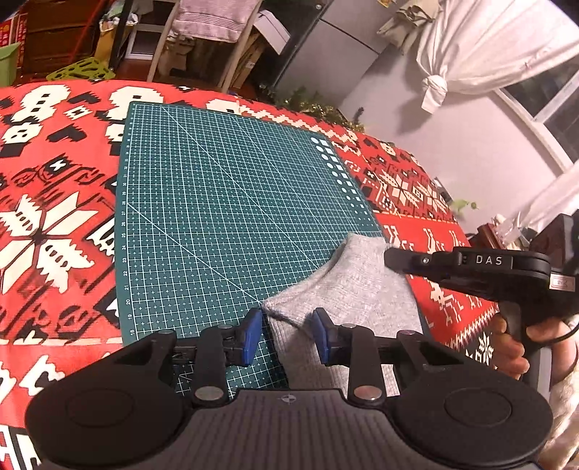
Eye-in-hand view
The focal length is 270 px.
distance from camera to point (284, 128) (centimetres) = 35.7
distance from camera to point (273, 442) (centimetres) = 4.2
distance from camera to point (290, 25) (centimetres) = 111.6
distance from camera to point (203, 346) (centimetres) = 8.7
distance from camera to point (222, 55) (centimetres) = 109.1
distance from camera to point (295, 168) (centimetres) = 31.3
